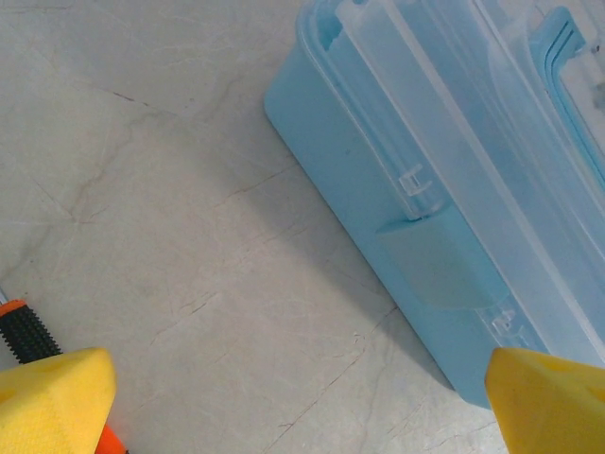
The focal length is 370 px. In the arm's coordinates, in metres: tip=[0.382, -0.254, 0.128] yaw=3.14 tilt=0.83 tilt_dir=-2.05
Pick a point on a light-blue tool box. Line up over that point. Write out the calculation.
Light-blue tool box: pixel (477, 246)
Where the gripper would land: (202, 349)
Error right in the image ≈ 0.096 m
Error up in the image ≈ 0.043 m
Image right, in the arm's axes = (cos(yaw), sin(yaw)) = (cos(3.14), sin(3.14)) = (-1.000, 0.002)
Image up, in the arm's axes = (-sin(yaw), cos(yaw)) = (-0.002, -1.000)
Move = error right · image right + error up · image up = 0.096 · (-1.000, 0.002) + 0.043 · (-0.002, -1.000) = (-0.096, -0.043) m
New position = tip + move = (0.382, -0.254) + (-0.096, -0.043) = (0.286, -0.297) m
Length of the move = √((-0.096)² + (-0.043)²) = 0.105 m
Lined up before moving (within 0.02 m)? 0.105 ≥ 0.02, so no
